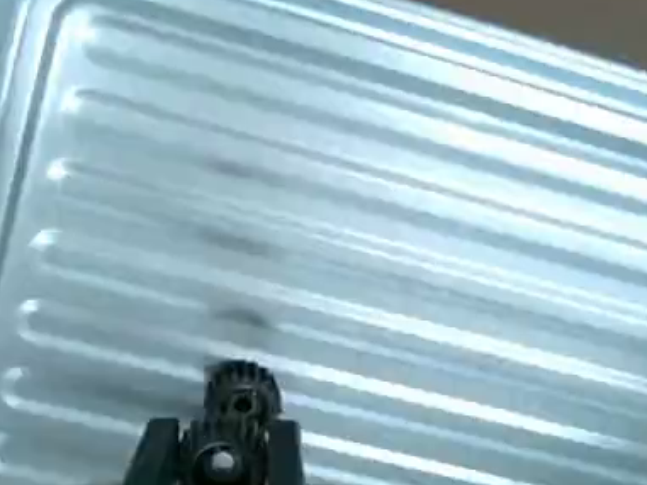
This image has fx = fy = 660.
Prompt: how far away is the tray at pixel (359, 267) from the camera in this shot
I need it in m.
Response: Maybe 0.188 m.

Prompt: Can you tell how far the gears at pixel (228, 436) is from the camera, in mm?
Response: Close to 146 mm.

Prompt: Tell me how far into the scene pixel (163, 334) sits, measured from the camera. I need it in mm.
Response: Close to 181 mm.

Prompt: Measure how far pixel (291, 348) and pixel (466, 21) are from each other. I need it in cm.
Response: 10.1 cm or so.

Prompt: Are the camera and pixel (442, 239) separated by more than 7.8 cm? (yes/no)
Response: yes

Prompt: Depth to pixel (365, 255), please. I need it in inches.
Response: I'd estimate 7.4 in.

